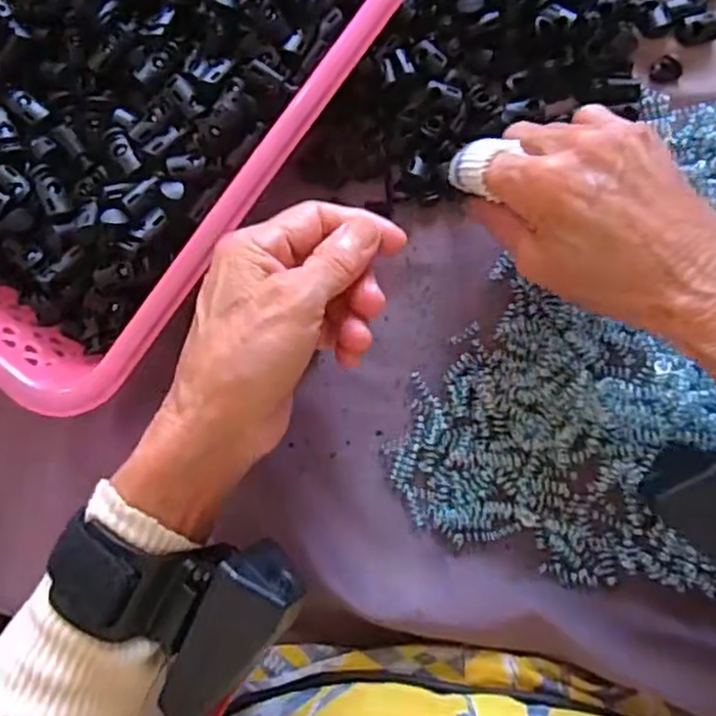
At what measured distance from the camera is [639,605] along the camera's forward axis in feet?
1.190

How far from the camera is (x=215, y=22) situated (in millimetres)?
306

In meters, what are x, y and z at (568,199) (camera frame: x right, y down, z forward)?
(0.079, -0.064, 0.264)

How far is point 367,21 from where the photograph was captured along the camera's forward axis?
0.939ft

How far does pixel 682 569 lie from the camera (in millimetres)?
359

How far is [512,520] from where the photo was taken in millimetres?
362

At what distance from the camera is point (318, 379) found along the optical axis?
36.6 cm

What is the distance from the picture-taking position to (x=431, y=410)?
1.184ft

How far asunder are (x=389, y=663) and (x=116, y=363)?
0.195 meters

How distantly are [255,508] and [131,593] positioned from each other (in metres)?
0.111

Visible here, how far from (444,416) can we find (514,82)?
0.178 meters

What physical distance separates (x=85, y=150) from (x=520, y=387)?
9.77 inches

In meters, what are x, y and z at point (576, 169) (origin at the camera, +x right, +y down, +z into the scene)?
(0.083, -0.076, 0.264)

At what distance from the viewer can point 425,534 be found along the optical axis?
0.365m

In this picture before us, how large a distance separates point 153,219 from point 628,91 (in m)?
0.251

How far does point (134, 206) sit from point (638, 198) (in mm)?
216

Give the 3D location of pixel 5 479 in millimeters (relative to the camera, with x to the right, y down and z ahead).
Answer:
(-199, 64, 377)

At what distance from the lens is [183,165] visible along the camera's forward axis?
30.9cm
